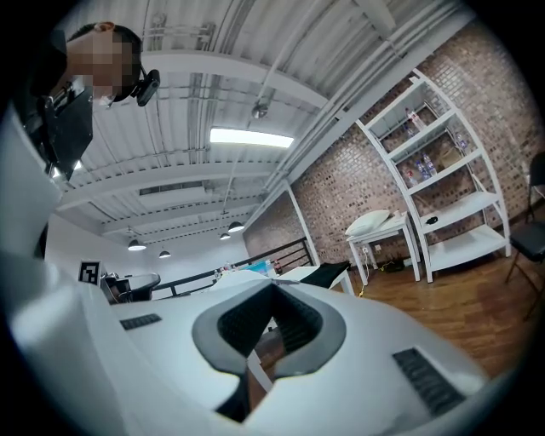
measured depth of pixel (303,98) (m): 1.38
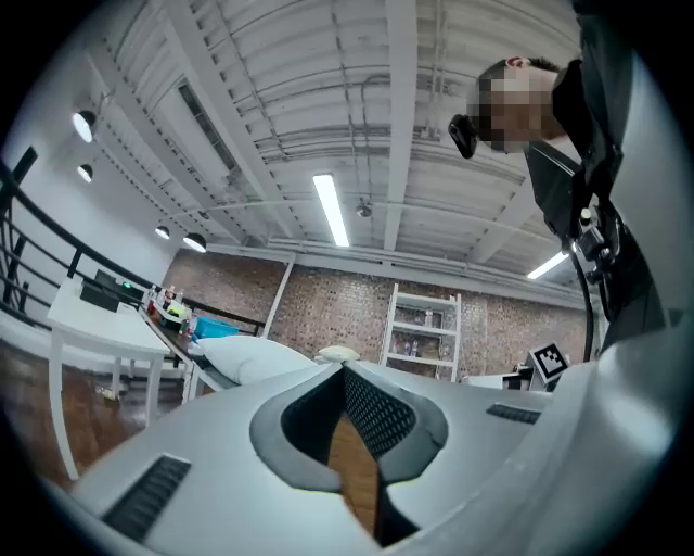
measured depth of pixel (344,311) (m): 3.00
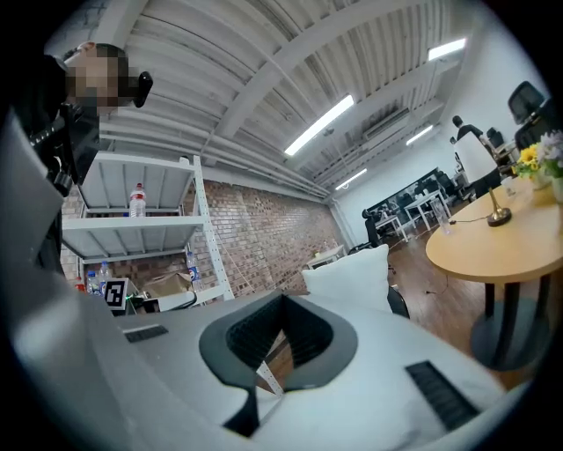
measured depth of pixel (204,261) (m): 1.23
